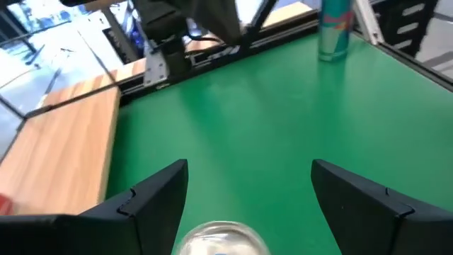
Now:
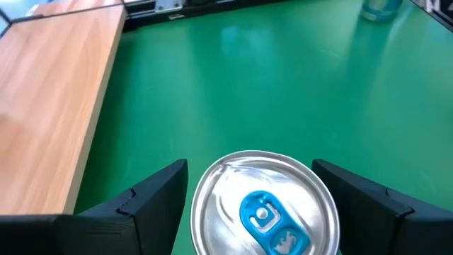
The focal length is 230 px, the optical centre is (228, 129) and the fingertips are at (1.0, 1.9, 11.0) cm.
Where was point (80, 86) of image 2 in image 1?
[87, 167]
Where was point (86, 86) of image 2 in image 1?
[92, 166]
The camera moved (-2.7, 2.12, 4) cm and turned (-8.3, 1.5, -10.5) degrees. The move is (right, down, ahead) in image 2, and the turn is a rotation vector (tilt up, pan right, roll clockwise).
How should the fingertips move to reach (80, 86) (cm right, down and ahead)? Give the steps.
Match in image 1: (87, 167)
Lens distortion: small
Corrected for the turn = (87, 167) rotated by (8.3, -1.5, 10.5) degrees = (78, 107)
Disparity in y = 107 - 86 = 21 px
Pixels from centre = 107 - 129 = -22 px
Depth = (focal length · move down - pixels from centre · move ahead) / disparity = (230 · 2.12 - (-22) · 4) / 21 = (487.6 - (-88)) / 21 = 575.6 / 21 = 27.4 cm
Right of the camera ≈ -17.9 cm
Down from the camera ≈ -5.2 cm
Offset = (right, down, depth) - fingertips = (-17.9, -5.2, 27.4) - (1.0, 1.9, 11.0) = (-18.9, -7.1, 16.4) cm
Between the fingers? no
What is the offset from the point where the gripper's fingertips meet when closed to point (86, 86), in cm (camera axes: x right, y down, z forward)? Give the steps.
Match in image 1: (92, 166)
Lens distortion: small
Corrected for the turn = (92, 166) rotated by (8.3, -1.5, 10.5) degrees = (83, 107)
Disparity in y = 107 - 86 = 21 px
Pixels from centre = 107 - 129 = -22 px
Depth = (focal length · move down - pixels from centre · move ahead) / disparity = (230 · 2.12 - (-22) · 4) / 21 = (487.6 - (-88)) / 21 = 575.6 / 21 = 27.4 cm
Right of the camera ≈ -17.1 cm
Down from the camera ≈ -5.2 cm
Offset = (right, down, depth) - fingertips = (-17.1, -5.2, 27.4) - (1.0, 1.9, 11.0) = (-18.1, -7.1, 16.4) cm
Between the fingers? no
